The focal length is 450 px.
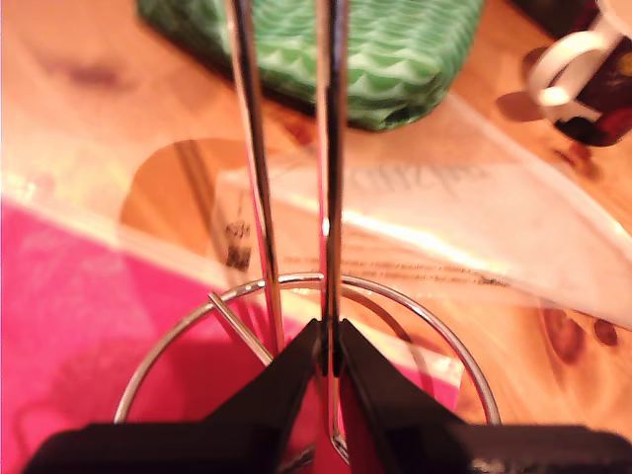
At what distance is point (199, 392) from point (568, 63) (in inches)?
11.21

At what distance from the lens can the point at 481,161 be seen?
0.941 ft

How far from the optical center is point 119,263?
223 mm

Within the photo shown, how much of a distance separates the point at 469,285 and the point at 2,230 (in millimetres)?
242

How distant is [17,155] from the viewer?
0.24 metres

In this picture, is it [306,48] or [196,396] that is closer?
[196,396]

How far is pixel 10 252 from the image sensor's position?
0.22 metres

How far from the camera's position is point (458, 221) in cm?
26.2

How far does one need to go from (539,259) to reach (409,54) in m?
0.14

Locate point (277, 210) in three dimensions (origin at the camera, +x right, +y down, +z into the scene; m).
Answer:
(-0.025, -0.016, 0.251)

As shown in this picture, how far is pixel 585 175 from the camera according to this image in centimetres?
29.7

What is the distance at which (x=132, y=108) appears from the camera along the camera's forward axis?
271 mm

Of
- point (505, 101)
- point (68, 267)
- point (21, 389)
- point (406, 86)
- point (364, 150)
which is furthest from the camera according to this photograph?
point (505, 101)

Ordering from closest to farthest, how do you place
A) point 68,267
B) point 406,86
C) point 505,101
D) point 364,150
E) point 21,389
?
point 21,389
point 68,267
point 406,86
point 364,150
point 505,101

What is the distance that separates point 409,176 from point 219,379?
0.521 ft

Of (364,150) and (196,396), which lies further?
(364,150)

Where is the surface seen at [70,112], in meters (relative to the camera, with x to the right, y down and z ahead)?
(-0.148, -0.075, 0.264)

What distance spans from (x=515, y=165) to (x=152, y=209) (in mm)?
223

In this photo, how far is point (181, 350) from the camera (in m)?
0.21

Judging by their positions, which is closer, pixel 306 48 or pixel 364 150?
pixel 306 48

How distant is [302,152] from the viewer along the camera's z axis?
0.27 metres

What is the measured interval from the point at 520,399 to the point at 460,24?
0.22 metres

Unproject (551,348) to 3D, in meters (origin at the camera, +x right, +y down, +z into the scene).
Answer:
(0.120, 0.057, 0.236)
